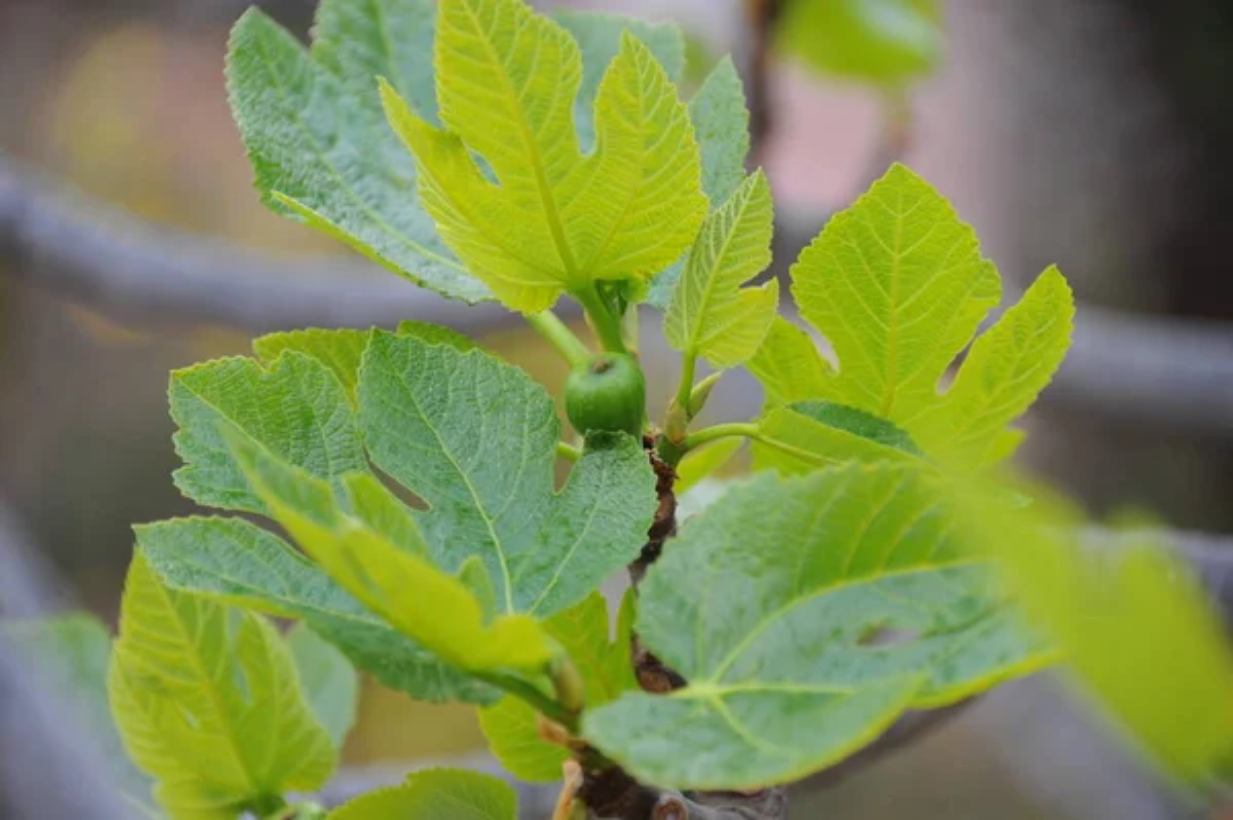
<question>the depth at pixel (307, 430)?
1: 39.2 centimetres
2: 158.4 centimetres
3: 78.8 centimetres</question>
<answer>1</answer>
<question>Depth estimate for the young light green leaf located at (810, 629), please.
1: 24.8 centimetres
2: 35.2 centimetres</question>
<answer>2</answer>
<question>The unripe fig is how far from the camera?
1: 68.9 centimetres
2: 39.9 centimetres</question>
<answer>2</answer>
